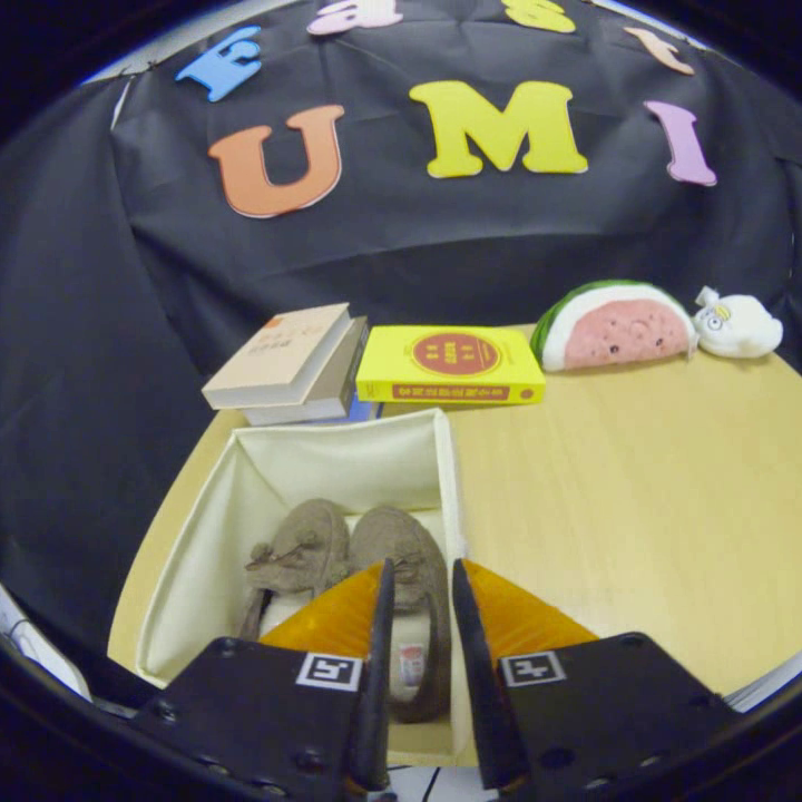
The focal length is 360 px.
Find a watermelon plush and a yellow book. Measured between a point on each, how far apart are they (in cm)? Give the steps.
Watermelon plush: pixel (616, 326), depth ~ 49.5 cm
Yellow book: pixel (452, 364), depth ~ 52.2 cm
Offset in the image plane ~ 26.8 cm
Depth offset = 52.2 - 49.5 = 2.7 cm
Straight-line distance = sqrt(offset in the image plane**2 + depth offset**2) = sqrt(26.8**2 + 2.7**2) = 26.9 cm
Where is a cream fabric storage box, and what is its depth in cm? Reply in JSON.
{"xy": [198, 524], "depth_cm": 20.5}
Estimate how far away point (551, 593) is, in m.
0.271
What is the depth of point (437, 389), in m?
0.495
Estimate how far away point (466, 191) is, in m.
0.640
